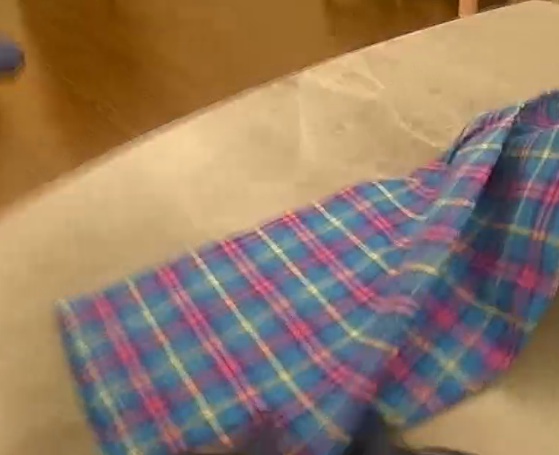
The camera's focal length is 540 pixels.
The depth of point x=365, y=269 is 17.9 centimeters.
The camera sees point x=121, y=112 at a depth of 141.5 centimeters.
Measured from the camera, point x=533, y=51 sits behind point x=247, y=177 by 10.4 centimeters.
